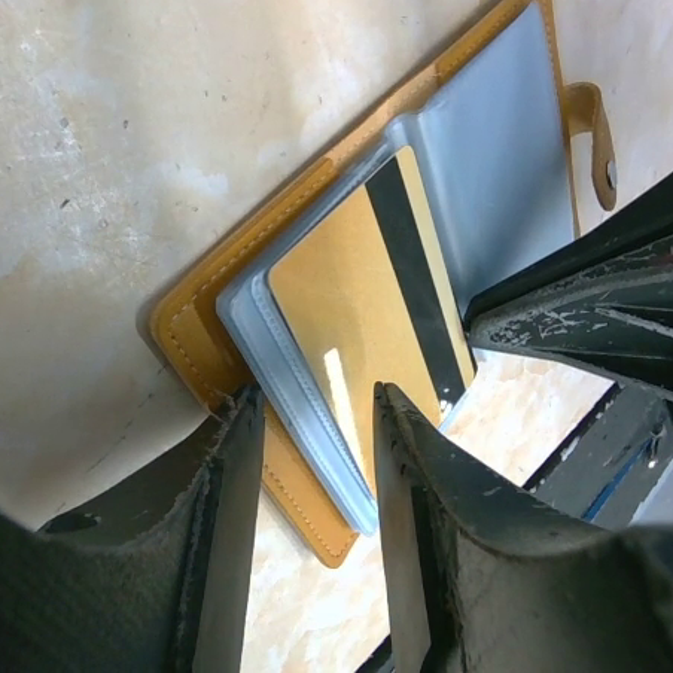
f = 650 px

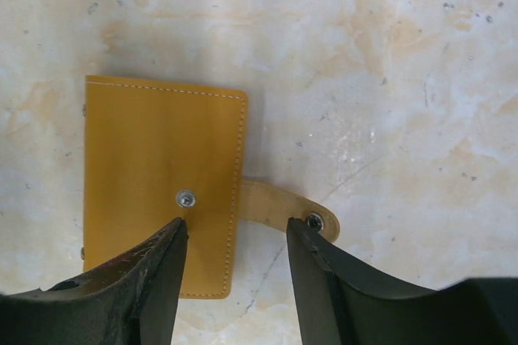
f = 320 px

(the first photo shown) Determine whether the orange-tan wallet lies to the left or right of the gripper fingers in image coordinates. left
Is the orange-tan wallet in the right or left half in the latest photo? left
